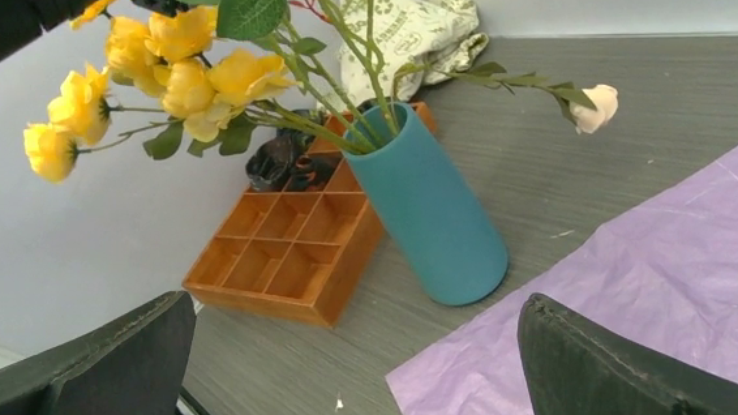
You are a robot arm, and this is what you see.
[INFO] the teal vase horizontal offset from tool tip: right: 6 cm
